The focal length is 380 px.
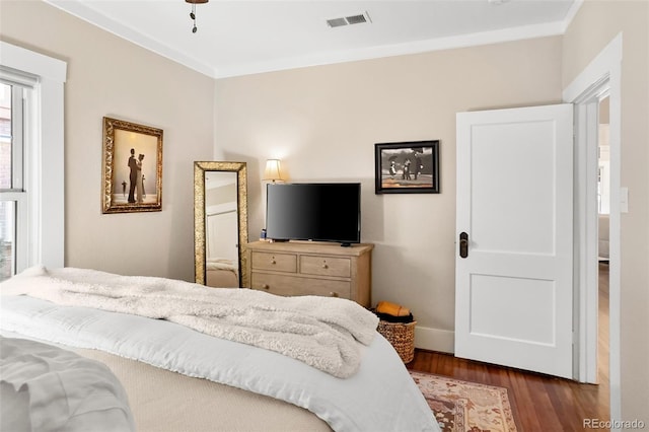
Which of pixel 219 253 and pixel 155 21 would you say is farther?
pixel 219 253

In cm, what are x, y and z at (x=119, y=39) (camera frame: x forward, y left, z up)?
(276, 149, 129)

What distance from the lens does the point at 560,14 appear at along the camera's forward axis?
262 cm

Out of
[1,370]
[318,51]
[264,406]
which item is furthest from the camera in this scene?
[318,51]

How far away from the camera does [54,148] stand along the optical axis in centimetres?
217

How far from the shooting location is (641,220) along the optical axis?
1495 millimetres

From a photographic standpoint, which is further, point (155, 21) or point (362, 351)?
point (155, 21)

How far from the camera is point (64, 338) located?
1204 mm

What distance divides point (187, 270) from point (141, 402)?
269 cm

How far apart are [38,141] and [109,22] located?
1183 mm

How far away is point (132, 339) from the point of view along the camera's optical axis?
1.12m

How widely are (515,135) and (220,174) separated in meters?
2.43

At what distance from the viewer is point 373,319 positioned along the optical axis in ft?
4.89

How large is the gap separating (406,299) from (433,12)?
2183mm

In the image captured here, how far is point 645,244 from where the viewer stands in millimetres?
1462

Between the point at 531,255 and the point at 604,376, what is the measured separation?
94 centimetres

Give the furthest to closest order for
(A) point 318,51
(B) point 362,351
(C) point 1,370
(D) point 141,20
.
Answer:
(A) point 318,51, (D) point 141,20, (B) point 362,351, (C) point 1,370

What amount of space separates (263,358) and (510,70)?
2.84m

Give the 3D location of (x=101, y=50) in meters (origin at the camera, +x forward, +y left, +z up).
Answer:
(2.62, 1.54, 1.15)

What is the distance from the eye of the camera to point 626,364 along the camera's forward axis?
1618 millimetres

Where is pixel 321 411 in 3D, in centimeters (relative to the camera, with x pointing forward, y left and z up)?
(91, 1, -47)

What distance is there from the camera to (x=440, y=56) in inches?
120

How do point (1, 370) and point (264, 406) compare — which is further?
point (264, 406)
